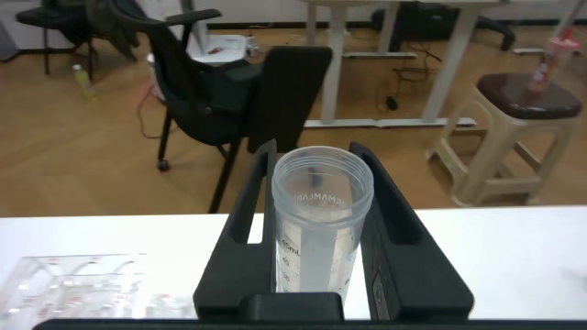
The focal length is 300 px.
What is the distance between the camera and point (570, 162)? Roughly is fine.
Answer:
Looks like 1.50 m.
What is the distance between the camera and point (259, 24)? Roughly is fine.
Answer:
Looks like 2.88 m.
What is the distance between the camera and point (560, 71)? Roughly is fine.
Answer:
Looks like 2.24 m.
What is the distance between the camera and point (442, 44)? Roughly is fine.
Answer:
Looks like 2.63 m.
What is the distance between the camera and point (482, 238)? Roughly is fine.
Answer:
Looks like 0.36 m.
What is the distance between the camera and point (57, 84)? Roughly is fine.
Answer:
Looks like 2.04 m.
